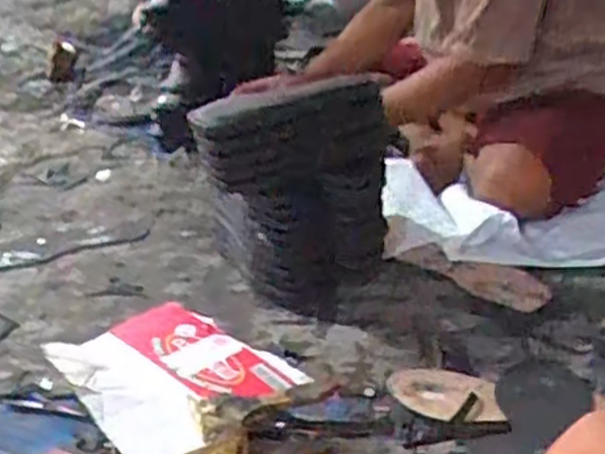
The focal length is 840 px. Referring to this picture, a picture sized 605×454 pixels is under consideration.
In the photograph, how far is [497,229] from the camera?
1183mm

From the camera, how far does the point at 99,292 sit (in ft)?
3.672

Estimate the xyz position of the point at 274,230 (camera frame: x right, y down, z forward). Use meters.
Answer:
(-0.038, 0.005, 1.129)

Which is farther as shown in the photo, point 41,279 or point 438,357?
point 41,279

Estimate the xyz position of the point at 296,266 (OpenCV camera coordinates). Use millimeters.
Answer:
(-8, 54, 1141)

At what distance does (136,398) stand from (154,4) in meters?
0.817

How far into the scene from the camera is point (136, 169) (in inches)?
57.02

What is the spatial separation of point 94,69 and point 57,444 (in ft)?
4.005

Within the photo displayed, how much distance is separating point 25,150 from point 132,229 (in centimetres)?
37.0

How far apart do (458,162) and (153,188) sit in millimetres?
513

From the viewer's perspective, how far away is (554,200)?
1.581m

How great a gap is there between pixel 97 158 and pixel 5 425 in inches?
26.62

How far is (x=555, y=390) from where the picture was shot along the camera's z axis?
93.4 centimetres

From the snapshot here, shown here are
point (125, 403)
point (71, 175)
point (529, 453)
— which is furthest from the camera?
point (71, 175)

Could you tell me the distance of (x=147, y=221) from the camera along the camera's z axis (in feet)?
4.188

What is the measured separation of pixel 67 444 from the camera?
878 mm

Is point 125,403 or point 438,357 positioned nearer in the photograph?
point 125,403

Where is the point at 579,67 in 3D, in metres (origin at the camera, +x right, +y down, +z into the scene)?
(0.474, -0.272, 1.479)

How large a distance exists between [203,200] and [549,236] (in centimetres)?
50.5

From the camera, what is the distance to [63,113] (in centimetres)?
171.7

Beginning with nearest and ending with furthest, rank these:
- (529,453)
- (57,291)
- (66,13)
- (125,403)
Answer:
1. (125,403)
2. (529,453)
3. (57,291)
4. (66,13)

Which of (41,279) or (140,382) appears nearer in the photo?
(140,382)

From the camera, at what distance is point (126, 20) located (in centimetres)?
206.8
